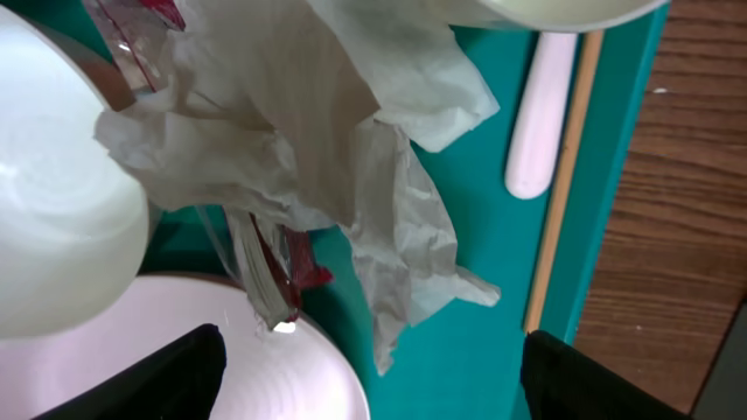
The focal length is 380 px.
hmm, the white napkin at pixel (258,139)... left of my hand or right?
left
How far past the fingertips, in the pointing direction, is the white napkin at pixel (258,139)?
3 centimeters
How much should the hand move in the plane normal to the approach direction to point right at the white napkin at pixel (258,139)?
left by 3 centimeters, up by 4 centimeters
